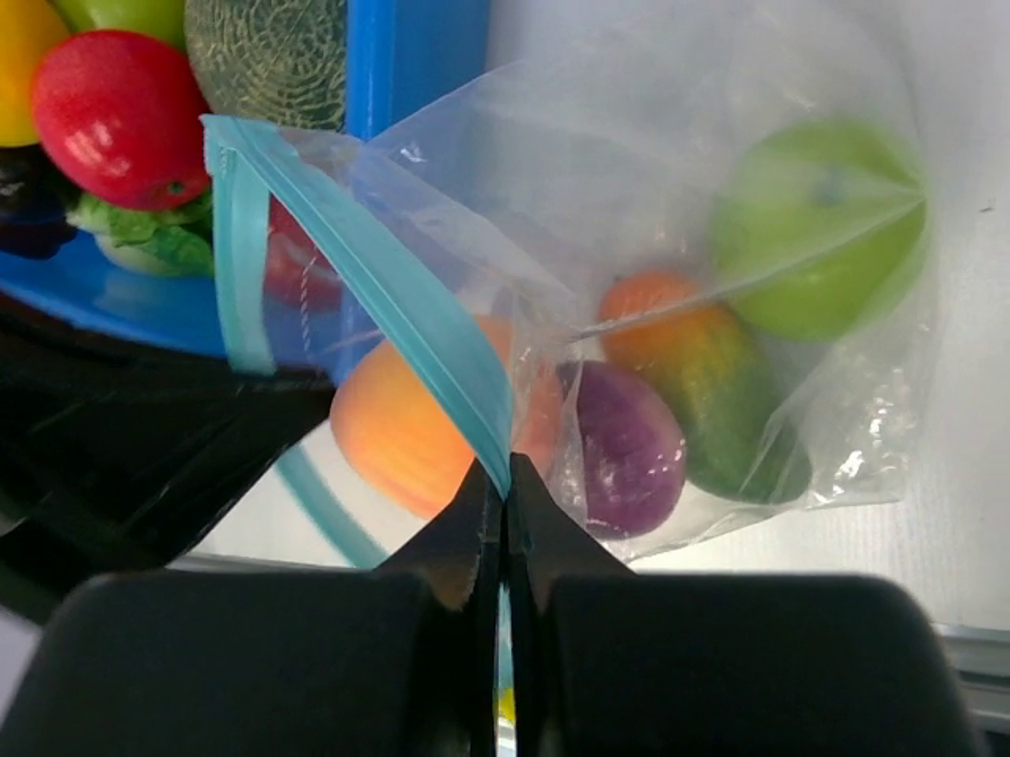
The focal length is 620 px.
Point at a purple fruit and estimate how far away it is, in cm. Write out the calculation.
Location: (633, 440)
Edge pixels: (625, 369), (640, 534)
Apparent size = sqrt((640 - 625)^2 + (534 - 369)^2) = 166 px
True size ≈ 6.7 cm
Depth = focal length * true size / apparent size = 620 * 6.7 / 166 = 25.0 cm
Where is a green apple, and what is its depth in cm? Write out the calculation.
Location: (818, 229)
Edge pixels: (819, 120), (819, 338)
Apparent size = 338 - 120 = 218 px
True size ≈ 9.2 cm
Depth = focal length * true size / apparent size = 620 * 9.2 / 218 = 26.2 cm
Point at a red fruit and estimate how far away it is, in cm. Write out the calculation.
Location: (117, 101)
Edge pixels: (118, 30), (122, 205)
Apparent size = sqrt((122 - 118)^2 + (205 - 30)^2) = 175 px
True size ≈ 7.6 cm
Depth = focal length * true size / apparent size = 620 * 7.6 / 175 = 26.9 cm
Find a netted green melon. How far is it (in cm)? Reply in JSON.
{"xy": [269, 59], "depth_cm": 24.2}
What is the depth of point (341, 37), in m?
0.241
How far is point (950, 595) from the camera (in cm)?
28.2
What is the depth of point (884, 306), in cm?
25.7
